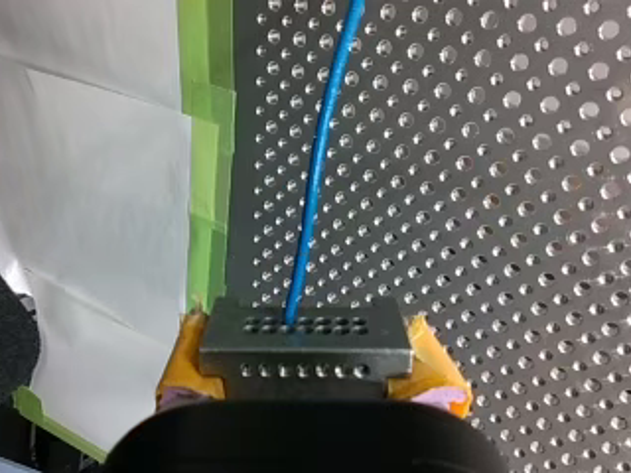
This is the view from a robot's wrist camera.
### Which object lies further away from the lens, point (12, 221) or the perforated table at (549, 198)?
point (12, 221)

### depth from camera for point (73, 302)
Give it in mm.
666 millimetres

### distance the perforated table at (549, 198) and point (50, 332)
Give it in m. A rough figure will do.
0.61 metres

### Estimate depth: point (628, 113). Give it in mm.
315 millimetres

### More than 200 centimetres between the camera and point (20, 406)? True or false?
false

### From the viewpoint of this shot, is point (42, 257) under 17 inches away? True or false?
false

